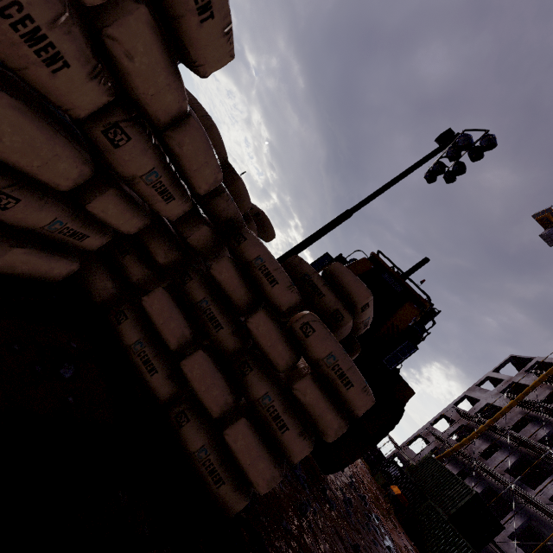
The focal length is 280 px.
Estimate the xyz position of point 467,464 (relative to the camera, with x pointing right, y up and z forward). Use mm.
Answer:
(18429, -18097, 26625)

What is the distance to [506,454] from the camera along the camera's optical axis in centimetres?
2497

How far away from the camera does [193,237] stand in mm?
1551

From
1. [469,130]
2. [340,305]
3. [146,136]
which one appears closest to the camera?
[146,136]

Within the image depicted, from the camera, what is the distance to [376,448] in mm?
29906

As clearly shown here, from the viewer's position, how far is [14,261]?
1.05 m

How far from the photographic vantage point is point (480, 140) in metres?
10.0

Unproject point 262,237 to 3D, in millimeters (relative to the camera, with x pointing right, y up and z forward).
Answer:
(-170, 470, 3303)

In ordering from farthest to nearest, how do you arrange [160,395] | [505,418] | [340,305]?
[505,418] > [340,305] > [160,395]

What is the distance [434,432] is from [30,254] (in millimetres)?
39089

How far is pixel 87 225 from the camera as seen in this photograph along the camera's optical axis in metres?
1.18

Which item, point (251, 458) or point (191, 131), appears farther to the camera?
point (251, 458)

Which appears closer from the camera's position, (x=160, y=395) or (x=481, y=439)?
(x=160, y=395)

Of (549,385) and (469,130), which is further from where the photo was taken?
(549,385)

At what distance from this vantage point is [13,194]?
2.87 ft

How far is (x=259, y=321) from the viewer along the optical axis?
5.04 feet

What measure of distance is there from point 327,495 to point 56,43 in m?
5.56

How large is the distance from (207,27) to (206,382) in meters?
1.43

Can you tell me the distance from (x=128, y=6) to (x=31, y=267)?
0.99 metres

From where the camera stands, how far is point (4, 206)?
88 centimetres

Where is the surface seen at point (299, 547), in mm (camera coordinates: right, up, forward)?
(189, -2239, 2285)

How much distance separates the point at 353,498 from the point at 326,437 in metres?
7.38

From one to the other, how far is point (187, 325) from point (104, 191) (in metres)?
0.77
